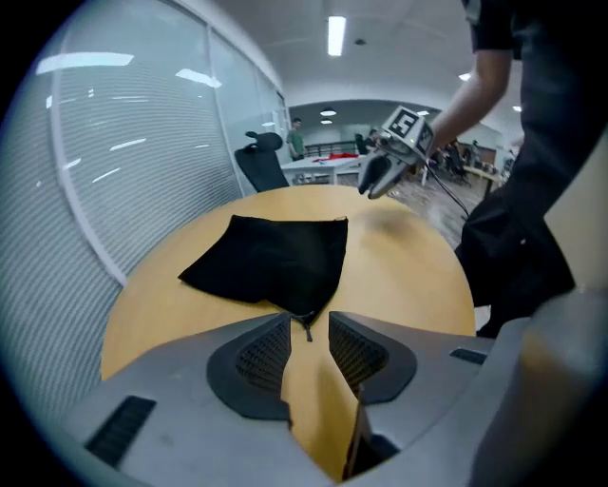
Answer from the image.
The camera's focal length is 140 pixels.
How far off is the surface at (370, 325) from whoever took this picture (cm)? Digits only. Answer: 6.6
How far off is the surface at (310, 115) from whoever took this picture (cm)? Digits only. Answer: 363.8
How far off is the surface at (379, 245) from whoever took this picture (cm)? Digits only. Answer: 25.0
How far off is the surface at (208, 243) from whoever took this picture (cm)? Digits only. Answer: 37.4
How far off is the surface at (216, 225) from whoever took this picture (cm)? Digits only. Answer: 47.6
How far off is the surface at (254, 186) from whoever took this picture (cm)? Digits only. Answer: 81.4
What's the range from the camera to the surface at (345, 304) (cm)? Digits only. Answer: 17.2
